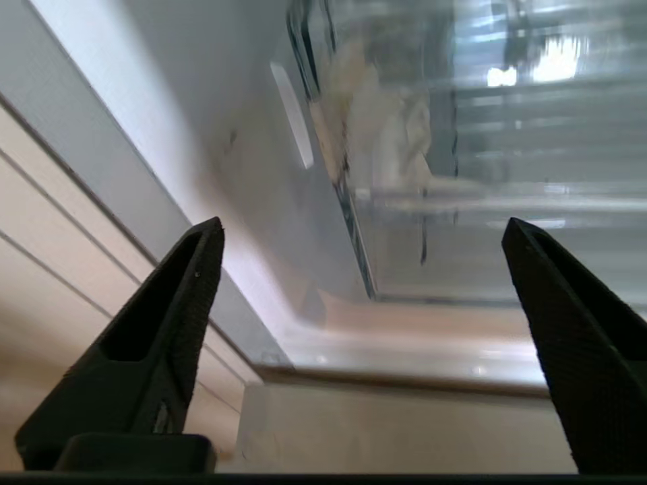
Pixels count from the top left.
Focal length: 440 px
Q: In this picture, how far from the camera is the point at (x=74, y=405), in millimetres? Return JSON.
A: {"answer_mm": 66}
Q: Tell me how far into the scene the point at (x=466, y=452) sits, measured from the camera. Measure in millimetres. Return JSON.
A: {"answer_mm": 210}
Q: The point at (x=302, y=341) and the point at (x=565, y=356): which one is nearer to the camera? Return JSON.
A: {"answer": "point at (x=565, y=356)"}
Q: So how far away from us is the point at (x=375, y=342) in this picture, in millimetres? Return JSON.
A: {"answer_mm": 200}
